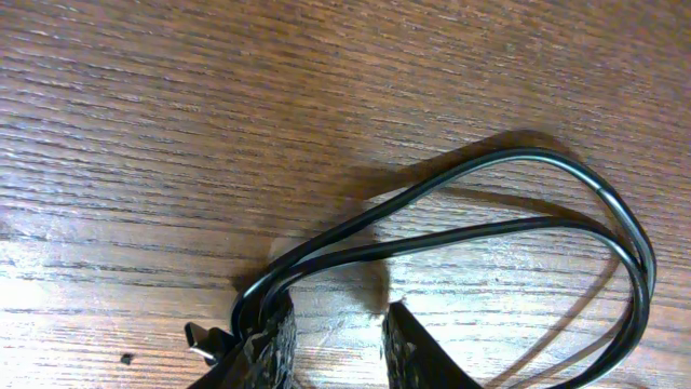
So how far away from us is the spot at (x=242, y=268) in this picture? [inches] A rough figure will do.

approximately 3 inches

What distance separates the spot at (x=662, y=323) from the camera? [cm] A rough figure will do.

approximately 12 centimeters

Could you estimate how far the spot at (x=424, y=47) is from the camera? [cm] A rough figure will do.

approximately 7 centimeters

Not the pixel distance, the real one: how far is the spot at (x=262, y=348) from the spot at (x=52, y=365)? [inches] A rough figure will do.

approximately 3 inches

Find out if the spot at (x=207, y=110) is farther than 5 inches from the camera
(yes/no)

no

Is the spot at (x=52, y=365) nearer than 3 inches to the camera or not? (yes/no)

no

